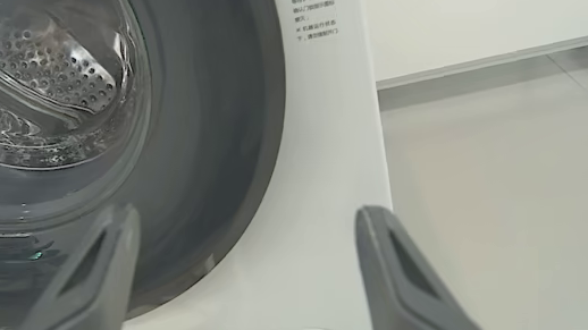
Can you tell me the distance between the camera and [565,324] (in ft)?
2.124

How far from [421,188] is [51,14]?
647 mm

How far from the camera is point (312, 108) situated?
0.404 metres

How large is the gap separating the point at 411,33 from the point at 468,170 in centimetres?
27.0

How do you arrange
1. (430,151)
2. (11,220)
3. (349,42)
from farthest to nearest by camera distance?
(430,151) > (11,220) > (349,42)

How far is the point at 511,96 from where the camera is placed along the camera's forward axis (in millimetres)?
1086

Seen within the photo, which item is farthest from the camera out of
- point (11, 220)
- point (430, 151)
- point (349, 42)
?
point (430, 151)

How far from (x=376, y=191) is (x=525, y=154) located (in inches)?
22.31

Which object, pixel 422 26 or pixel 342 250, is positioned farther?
pixel 422 26

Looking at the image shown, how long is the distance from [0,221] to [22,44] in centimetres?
14.9

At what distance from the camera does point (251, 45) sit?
340mm

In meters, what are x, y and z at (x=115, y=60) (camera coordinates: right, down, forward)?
(-0.136, -0.080, 0.414)

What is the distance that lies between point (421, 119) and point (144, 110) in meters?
0.763

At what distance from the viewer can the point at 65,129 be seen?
1.475 feet

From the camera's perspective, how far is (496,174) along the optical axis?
0.896 metres

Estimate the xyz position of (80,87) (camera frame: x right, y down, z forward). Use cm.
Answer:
(-17.1, -6.3, 43.1)

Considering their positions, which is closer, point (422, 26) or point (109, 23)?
point (109, 23)

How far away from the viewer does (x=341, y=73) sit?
391 mm

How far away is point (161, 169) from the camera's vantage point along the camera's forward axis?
397mm

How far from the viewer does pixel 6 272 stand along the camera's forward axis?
16.99 inches

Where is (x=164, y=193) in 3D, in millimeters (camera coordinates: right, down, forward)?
(-95, 20, 401)

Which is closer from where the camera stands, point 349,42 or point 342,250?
point 349,42

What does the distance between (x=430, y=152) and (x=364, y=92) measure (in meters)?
0.611
